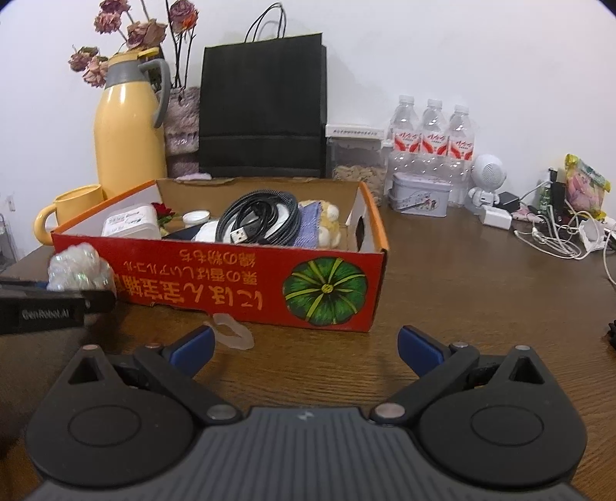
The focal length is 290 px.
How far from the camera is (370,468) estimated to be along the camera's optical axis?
0.127 feet

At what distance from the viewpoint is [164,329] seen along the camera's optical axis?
0.207m

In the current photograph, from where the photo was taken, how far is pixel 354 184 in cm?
38.0

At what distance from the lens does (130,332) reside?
199mm

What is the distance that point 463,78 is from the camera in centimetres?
47.0

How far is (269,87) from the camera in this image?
1.513 feet

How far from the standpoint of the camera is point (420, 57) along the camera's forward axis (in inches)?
18.52

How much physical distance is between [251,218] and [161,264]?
0.340 feet

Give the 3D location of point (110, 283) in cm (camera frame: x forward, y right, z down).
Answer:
(19.3, -15.9, 2.1)

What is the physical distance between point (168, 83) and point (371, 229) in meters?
0.411

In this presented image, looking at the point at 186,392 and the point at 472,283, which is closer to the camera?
the point at 186,392

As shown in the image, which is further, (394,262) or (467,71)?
(467,71)

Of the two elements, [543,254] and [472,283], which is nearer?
[472,283]

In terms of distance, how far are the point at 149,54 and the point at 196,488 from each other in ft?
1.851

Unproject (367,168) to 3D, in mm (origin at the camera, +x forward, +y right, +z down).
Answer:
(492, 108, -159)

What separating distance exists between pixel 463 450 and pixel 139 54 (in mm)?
587

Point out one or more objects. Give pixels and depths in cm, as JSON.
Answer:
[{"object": "wooden table", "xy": [462, 288], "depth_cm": 27.3}]

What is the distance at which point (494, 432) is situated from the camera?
0.041 m
